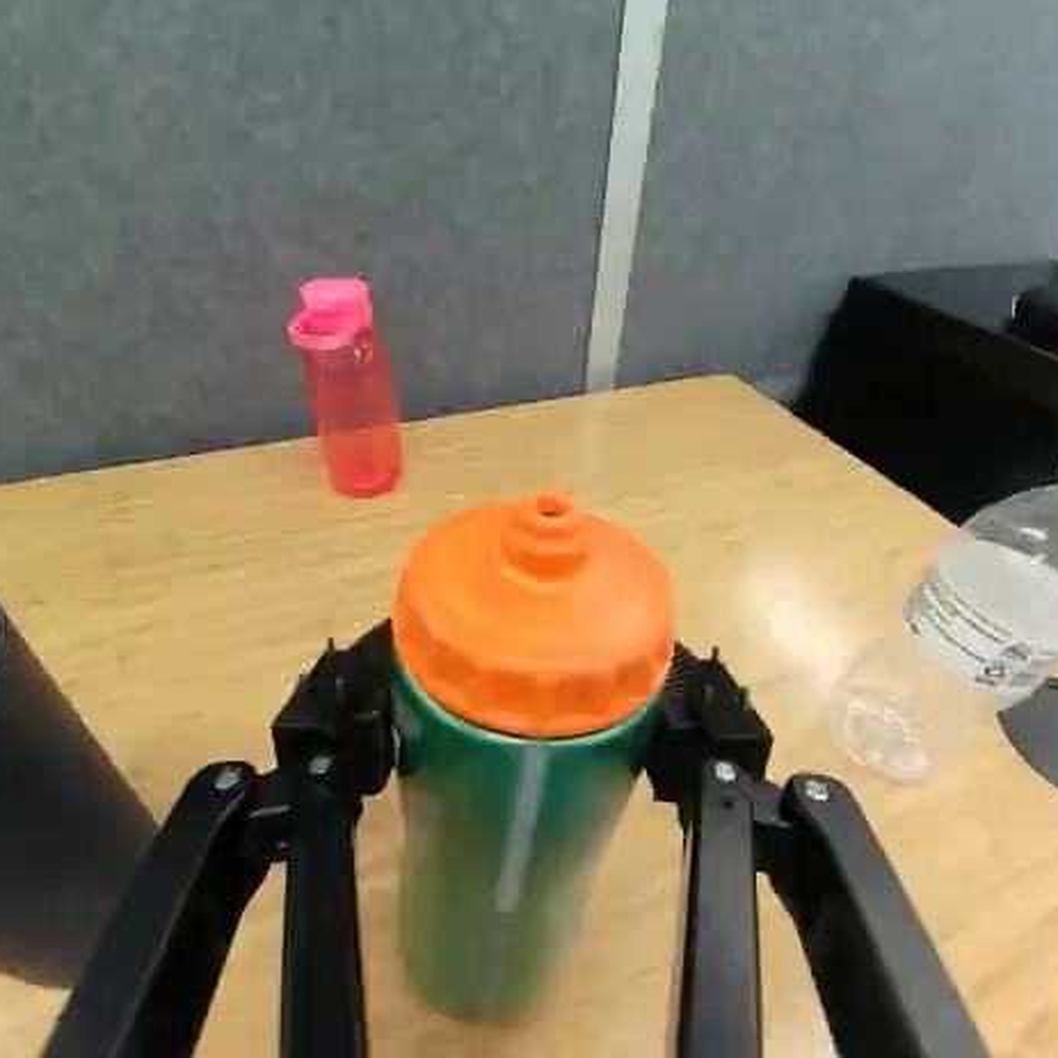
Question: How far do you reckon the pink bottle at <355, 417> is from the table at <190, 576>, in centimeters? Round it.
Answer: About 17cm, straight-line.

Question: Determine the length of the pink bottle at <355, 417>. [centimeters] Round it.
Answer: 17cm end to end.

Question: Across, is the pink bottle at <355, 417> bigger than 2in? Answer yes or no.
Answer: Yes

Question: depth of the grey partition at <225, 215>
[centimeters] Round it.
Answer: 45cm.

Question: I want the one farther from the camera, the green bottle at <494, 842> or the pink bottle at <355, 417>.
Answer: It's the pink bottle.

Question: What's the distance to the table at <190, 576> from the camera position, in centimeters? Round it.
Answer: Around 41cm.

